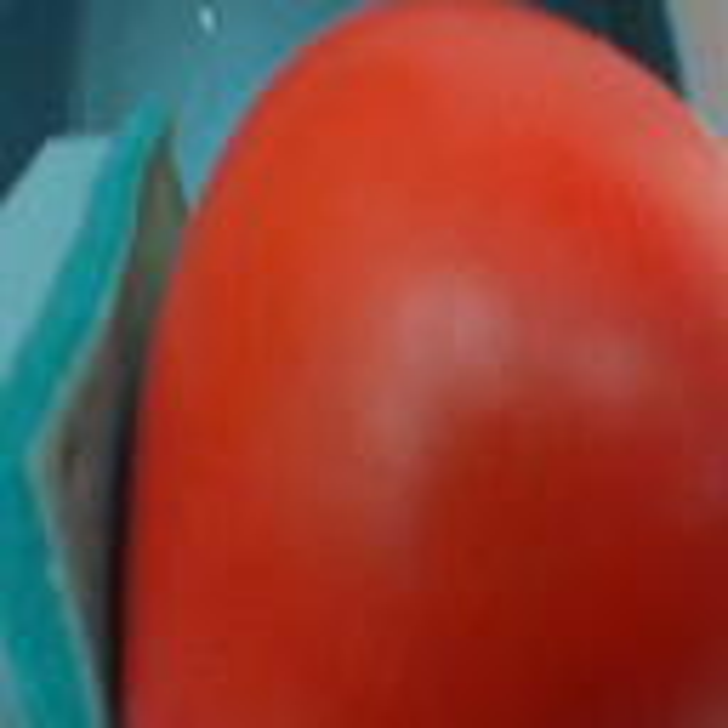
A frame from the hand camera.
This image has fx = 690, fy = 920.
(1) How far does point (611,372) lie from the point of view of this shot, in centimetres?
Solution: About 4.4 cm.
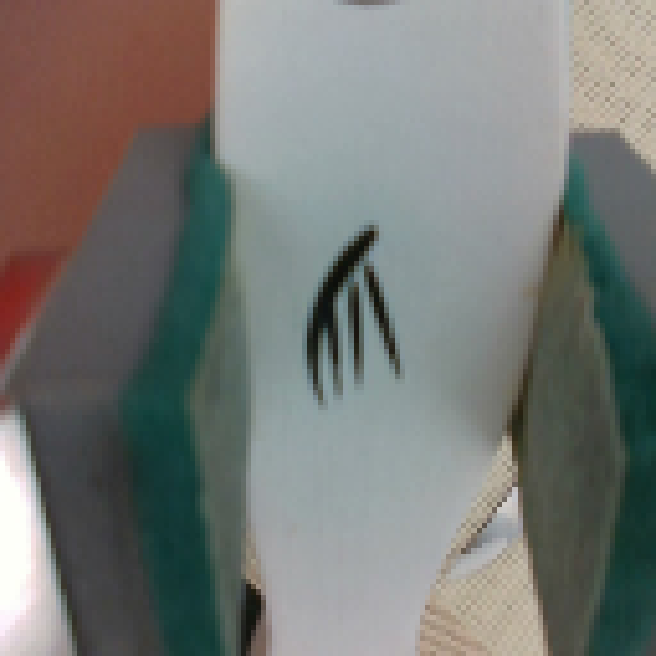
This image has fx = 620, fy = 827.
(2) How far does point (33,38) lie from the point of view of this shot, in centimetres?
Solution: About 15.6 cm.
